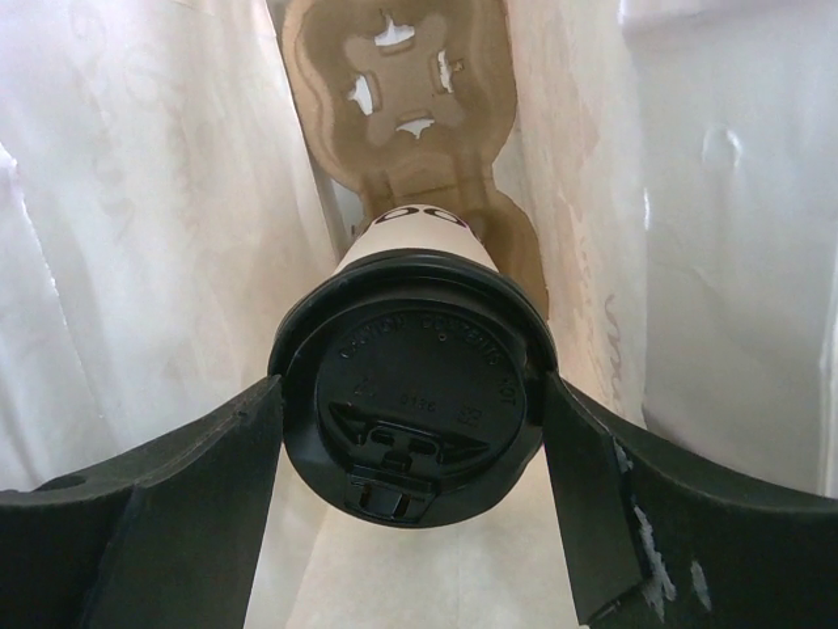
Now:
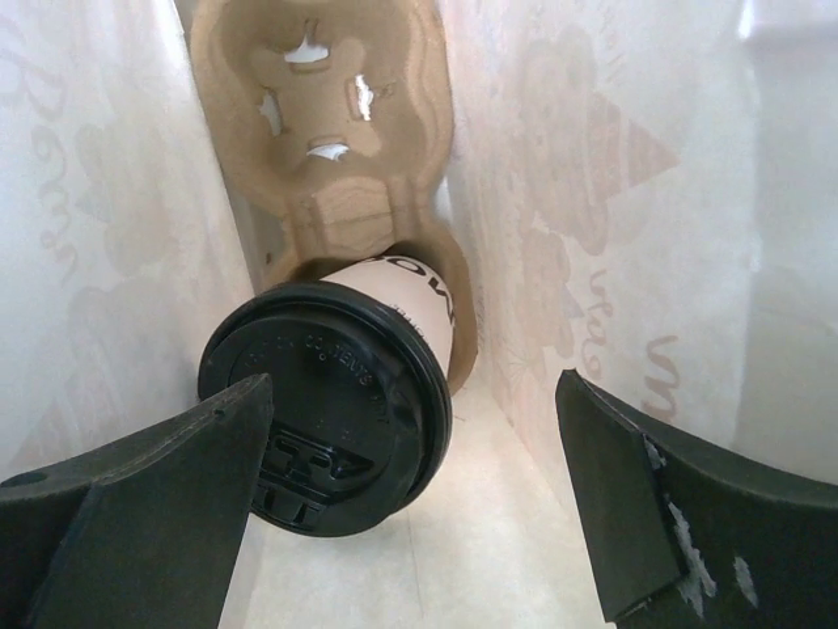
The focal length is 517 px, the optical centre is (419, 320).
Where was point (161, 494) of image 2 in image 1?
on the gripper
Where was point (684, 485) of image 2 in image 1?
on the gripper
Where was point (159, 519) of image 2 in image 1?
on the gripper
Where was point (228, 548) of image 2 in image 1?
on the gripper
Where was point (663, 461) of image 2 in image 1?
on the gripper
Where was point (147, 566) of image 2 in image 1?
on the gripper
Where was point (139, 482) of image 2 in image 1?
on the gripper
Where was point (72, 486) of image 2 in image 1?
on the gripper
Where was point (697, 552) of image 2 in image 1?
on the gripper
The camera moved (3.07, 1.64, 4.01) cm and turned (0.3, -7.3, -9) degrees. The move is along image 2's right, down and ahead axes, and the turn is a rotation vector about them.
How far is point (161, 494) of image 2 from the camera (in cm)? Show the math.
In image 1: it moves with the camera, so can't triangulate
Estimated depth: about 8.6 cm
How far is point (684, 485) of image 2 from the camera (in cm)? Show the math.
In image 1: it moves with the camera, so can't triangulate
Estimated depth: about 7.9 cm
